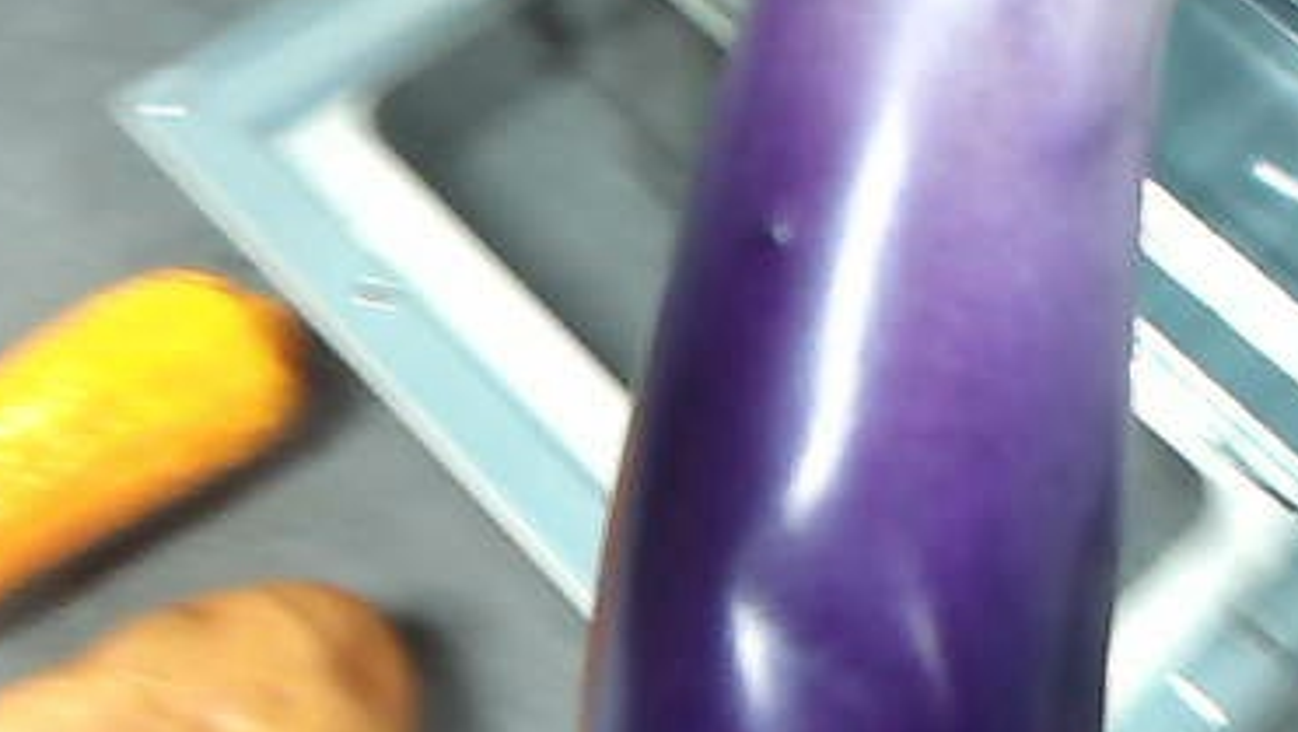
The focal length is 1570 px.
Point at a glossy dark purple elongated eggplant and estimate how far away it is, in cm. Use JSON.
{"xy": [876, 534], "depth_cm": 8.8}
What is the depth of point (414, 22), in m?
0.421
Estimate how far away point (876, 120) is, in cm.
9.1
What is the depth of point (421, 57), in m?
0.426
